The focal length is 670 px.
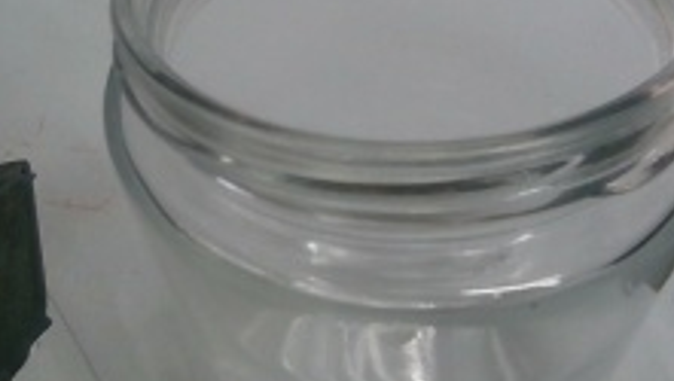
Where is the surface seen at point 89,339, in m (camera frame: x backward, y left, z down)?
(-0.167, 0.063, 0.038)

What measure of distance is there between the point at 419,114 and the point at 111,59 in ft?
0.387

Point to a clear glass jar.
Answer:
(419, 160)

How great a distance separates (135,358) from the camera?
0.536 feet

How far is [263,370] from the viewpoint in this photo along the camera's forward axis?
0.158 m

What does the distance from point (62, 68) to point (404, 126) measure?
0.130 meters

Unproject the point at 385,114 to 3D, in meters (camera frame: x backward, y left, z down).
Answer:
(-0.218, -0.016, -0.025)

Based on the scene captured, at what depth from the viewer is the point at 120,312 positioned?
17.2 centimetres

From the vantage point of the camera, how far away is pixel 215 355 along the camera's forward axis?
0.533 ft

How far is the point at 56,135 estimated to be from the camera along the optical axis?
217 millimetres

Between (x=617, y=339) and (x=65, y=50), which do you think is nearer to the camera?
(x=617, y=339)

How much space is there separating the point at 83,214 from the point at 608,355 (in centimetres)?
14.5

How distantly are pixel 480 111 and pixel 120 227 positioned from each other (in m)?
0.118

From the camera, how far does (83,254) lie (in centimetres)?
18.4

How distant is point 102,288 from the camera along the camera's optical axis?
0.581 feet

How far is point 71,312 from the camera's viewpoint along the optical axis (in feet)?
0.565
